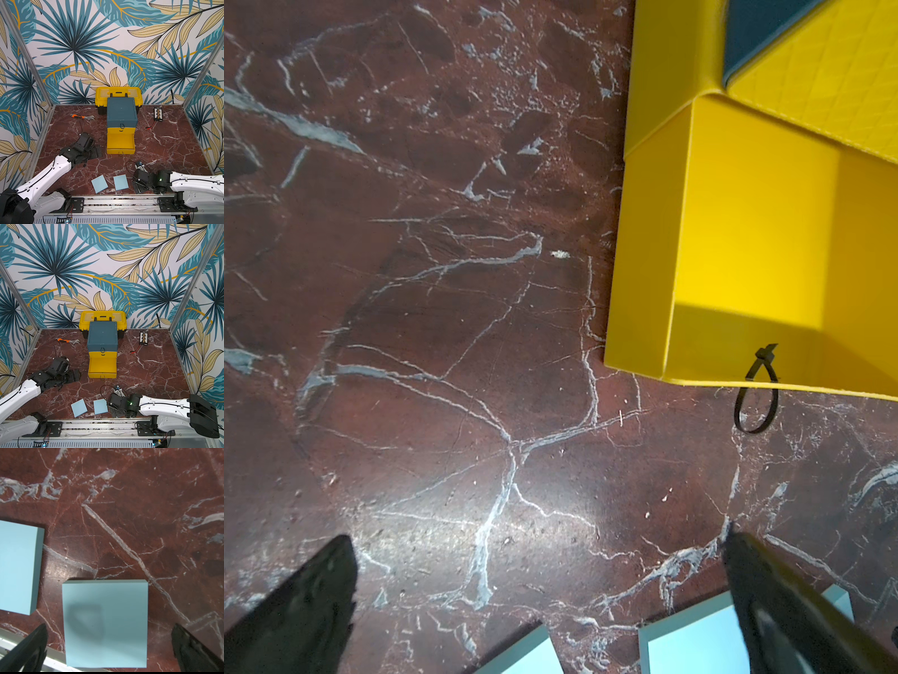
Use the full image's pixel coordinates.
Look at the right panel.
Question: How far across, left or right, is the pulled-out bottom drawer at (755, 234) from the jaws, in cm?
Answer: right: 14.9cm

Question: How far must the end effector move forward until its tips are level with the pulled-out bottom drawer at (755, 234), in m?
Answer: approximately 0.201m

